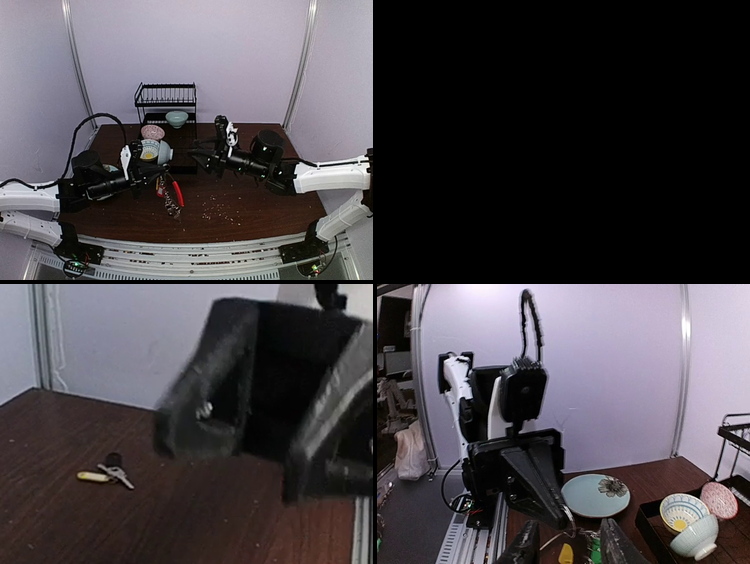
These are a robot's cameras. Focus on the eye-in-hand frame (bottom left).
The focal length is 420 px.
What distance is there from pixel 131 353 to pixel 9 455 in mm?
343

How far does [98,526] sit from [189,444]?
1.369 feet

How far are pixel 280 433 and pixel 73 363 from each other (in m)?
0.821

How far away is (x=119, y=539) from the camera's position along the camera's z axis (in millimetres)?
490

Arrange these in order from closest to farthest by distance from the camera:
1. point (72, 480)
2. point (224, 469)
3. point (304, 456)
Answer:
point (304, 456)
point (72, 480)
point (224, 469)

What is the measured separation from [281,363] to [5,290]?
2.544 feet

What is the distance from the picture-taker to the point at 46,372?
0.935 meters

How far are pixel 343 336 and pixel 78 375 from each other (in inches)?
33.32

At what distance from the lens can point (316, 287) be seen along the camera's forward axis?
0.161 meters

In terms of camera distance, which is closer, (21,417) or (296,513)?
(296,513)

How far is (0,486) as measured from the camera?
566mm

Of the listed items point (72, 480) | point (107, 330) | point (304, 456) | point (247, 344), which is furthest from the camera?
point (107, 330)

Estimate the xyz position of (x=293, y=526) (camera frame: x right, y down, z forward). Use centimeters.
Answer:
(14.0, 13.3, 52.4)

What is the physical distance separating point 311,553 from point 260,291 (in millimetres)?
455

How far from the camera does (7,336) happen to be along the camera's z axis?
81.3cm

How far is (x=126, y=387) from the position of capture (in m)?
0.897

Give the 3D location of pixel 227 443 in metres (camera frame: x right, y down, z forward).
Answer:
(0.016, 0.007, 0.163)

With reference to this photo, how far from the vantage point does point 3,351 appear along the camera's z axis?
2.645ft

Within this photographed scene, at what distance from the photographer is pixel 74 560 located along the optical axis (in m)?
0.451

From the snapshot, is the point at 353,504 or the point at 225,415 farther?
the point at 353,504

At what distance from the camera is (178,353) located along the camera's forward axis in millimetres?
821

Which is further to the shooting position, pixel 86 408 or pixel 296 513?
pixel 86 408

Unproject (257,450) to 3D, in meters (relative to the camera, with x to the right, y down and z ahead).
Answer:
(0.031, 0.011, 0.179)
